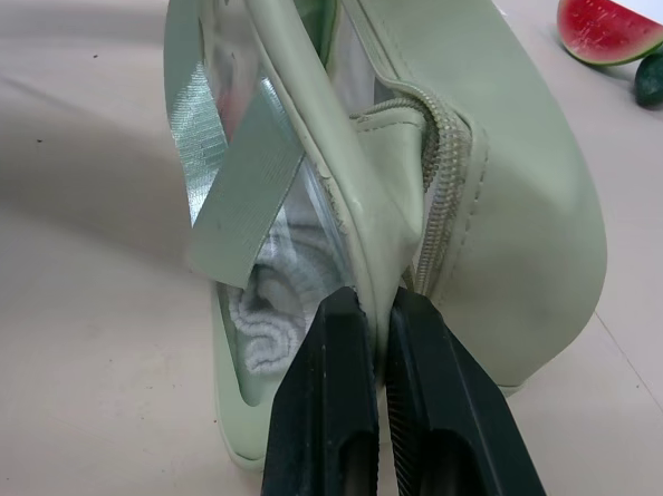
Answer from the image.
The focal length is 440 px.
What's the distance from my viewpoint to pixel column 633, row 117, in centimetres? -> 41.0 centimetres
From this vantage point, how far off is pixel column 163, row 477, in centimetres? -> 15.4 centimetres
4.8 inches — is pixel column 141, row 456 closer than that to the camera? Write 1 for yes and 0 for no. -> 0
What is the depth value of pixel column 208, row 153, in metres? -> 0.178 metres
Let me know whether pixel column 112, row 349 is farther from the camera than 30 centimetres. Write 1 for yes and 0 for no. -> 0
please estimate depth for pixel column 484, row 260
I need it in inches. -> 4.3 inches
